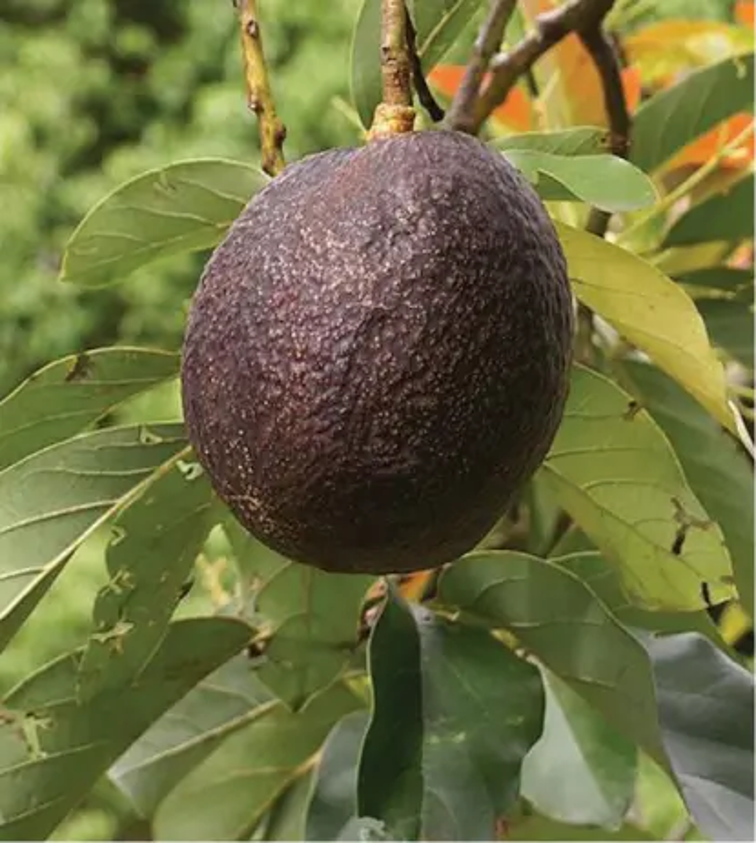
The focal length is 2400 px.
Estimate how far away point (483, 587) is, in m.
0.691
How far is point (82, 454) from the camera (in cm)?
64.6
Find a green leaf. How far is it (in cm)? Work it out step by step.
Location: (634, 497)
Edge pixels: (572, 372), (700, 607)
Size in pixels = sqrt((700 - 572)**2 + (607 - 372)**2) = 268 px
Actual size ~ 7.3 cm
Depth = focal length * actual size / size in pixels = 2400 * 7.3 / 268 = 65.4 cm
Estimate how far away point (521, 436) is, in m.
0.545
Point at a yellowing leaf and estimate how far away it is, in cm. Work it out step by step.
Location: (647, 315)
Edge pixels: (561, 224), (735, 428)
Size in pixels = sqrt((735 - 561)**2 + (428 - 224)**2) = 268 px
Actual size ~ 6.8 cm
Depth = focal length * actual size / size in pixels = 2400 * 6.8 / 268 = 60.9 cm
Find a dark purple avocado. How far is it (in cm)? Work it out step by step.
Location: (379, 354)
Edge pixels: (303, 561), (459, 135)
Size in pixels = sqrt((459 - 303)**2 + (561 - 135)**2) = 454 px
Actual size ~ 10.2 cm
Depth = focal length * actual size / size in pixels = 2400 * 10.2 / 454 = 53.9 cm
